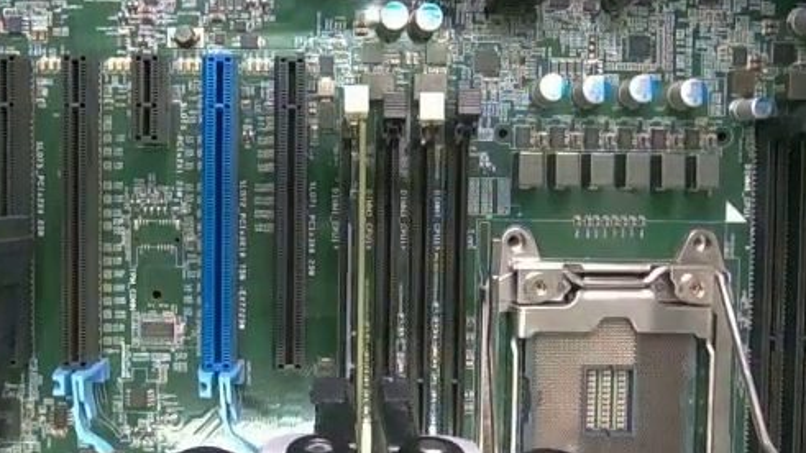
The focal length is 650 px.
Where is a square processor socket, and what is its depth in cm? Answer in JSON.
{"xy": [619, 348], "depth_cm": 19.1}
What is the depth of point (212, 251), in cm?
18.4
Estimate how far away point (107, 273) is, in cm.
19.3
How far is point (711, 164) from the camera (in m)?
0.187
